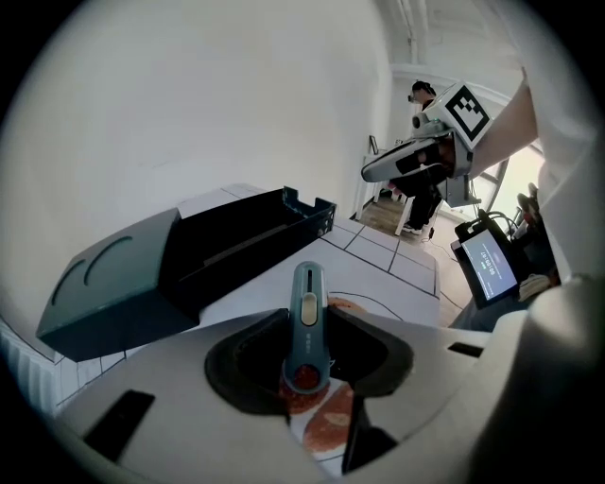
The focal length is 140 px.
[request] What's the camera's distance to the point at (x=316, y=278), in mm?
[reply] 115 mm
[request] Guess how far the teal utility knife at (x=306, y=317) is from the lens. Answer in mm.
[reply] 97 mm
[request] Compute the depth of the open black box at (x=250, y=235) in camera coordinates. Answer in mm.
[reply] 262 mm
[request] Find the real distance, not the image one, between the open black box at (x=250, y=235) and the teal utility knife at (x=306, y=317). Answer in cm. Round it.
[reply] 21 cm
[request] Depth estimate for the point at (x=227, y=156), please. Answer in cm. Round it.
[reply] 40 cm
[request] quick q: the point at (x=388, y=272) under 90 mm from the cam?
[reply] nope
